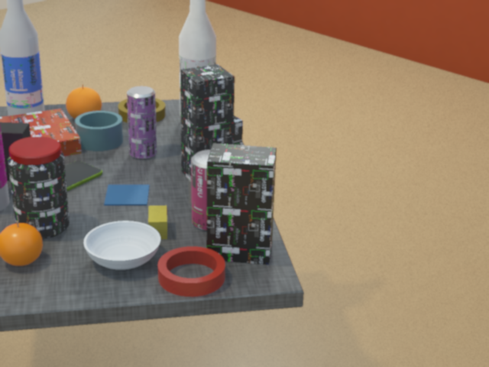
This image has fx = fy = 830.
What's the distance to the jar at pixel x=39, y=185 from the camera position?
Looking through the camera, the jar at pixel x=39, y=185 is about 1.3 meters away.
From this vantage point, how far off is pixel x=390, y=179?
The camera is separated from pixel x=390, y=179 by 2.9 meters.
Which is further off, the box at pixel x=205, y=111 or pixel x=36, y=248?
Between the box at pixel x=205, y=111 and pixel x=36, y=248, the one lying at greater depth is the box at pixel x=205, y=111.
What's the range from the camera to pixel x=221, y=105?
The depth of pixel x=221, y=105 is 1.5 meters.
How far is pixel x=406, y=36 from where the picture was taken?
In this image, the depth of pixel x=406, y=36 is roughly 4.0 meters.
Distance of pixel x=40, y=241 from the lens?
The distance from the camera to pixel x=40, y=241 is 1.3 meters.
